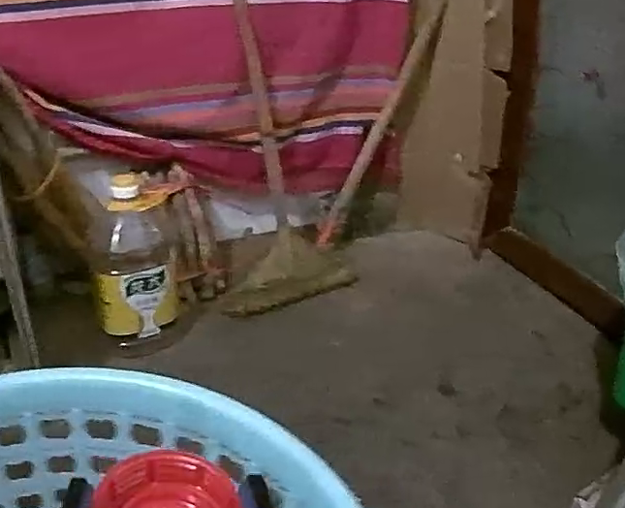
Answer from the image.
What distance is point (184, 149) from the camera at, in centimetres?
Approximately 127.3 centimetres
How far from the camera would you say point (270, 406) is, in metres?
Approximately 1.012 metres
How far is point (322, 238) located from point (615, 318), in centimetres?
Approximately 74.2 centimetres
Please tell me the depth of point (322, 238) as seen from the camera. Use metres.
Approximately 1.445 metres
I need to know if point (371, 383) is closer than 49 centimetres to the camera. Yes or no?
No
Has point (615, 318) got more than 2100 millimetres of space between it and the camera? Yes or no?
No
